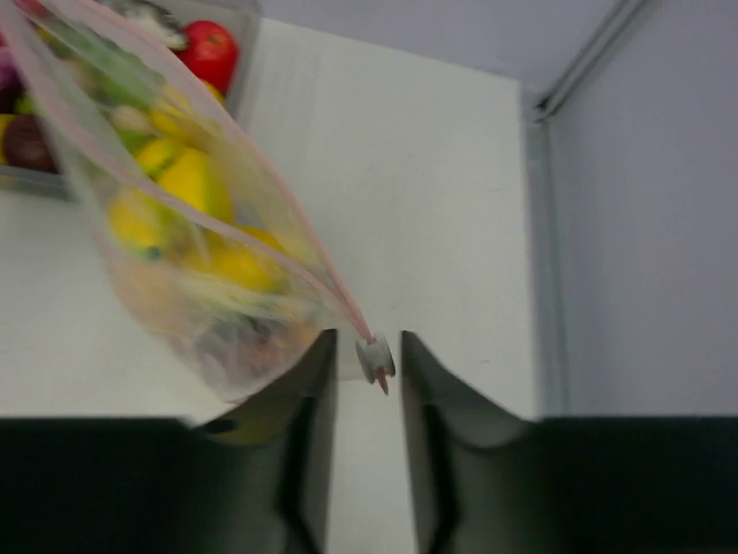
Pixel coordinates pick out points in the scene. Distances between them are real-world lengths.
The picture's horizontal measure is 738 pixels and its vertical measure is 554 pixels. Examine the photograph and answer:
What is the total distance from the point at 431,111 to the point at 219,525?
26.20 inches

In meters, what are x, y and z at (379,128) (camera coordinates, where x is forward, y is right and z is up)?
(0.615, 0.009, 0.209)

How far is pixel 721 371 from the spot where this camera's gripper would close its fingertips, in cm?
39.6

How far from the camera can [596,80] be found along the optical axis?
25.04 inches

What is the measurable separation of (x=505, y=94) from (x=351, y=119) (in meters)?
0.256

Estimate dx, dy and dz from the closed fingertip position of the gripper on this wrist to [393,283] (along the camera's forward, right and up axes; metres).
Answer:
(0.387, 0.026, 0.018)

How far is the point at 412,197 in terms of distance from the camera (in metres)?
0.586

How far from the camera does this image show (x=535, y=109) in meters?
0.726

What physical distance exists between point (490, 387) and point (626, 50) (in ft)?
1.547

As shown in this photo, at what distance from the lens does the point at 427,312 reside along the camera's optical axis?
53.2 cm

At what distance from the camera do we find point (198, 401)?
1.462ft

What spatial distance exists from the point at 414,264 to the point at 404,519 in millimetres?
279

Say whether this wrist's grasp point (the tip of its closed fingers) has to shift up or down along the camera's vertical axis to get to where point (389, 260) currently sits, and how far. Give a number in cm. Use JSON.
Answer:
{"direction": "up", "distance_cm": 4.5}

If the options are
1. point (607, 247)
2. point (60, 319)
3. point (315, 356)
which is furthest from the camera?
point (607, 247)

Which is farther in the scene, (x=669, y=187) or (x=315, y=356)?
(x=669, y=187)

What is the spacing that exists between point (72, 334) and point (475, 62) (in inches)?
25.45

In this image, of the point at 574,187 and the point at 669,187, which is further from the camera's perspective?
the point at 574,187

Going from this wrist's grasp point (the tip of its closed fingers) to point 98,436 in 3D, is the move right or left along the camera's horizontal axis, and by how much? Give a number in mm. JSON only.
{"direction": "left", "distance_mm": 18}

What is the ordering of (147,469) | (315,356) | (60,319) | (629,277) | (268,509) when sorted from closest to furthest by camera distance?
(147,469) → (268,509) → (315,356) → (60,319) → (629,277)

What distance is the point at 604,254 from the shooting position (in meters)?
0.565

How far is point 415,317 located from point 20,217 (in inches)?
17.32

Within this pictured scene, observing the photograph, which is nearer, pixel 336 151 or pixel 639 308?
pixel 639 308

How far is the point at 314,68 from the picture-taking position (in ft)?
2.063

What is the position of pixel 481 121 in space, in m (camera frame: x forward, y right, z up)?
(0.660, 0.158, 0.234)

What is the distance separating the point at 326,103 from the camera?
0.612m

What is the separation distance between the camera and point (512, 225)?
60.4 centimetres

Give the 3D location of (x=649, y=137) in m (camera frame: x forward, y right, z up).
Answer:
(0.518, 0.320, 0.167)
